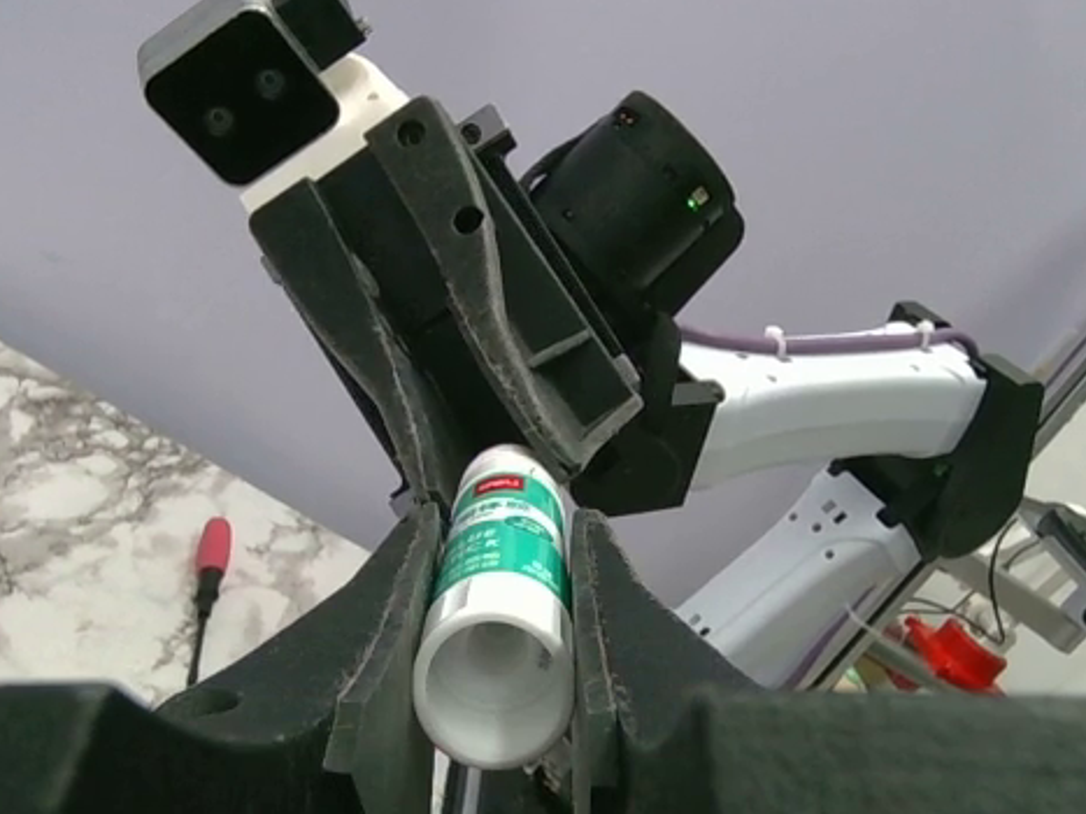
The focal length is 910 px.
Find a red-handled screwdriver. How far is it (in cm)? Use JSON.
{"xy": [212, 554], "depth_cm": 66.2}
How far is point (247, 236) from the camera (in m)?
0.757
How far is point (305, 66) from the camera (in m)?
0.251
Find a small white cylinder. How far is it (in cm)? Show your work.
Position in the image: (508, 589)
Opposite edges: (429, 608), (568, 608)
Size in the image = 568 − 429 = 139 px
Physical size ≈ 1.6 cm
Depth = focal length × physical size / size in the image = 910 × 1.6 / 139 = 10.5 cm
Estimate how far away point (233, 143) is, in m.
0.258
